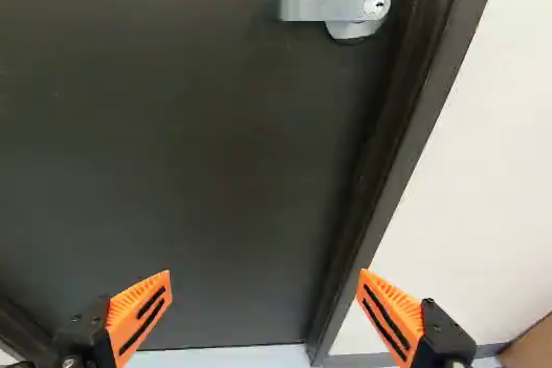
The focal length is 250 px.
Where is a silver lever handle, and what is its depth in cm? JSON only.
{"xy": [367, 4], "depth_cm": 27.1}
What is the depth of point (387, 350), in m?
0.831
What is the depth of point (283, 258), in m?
0.632
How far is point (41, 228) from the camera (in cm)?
54.1
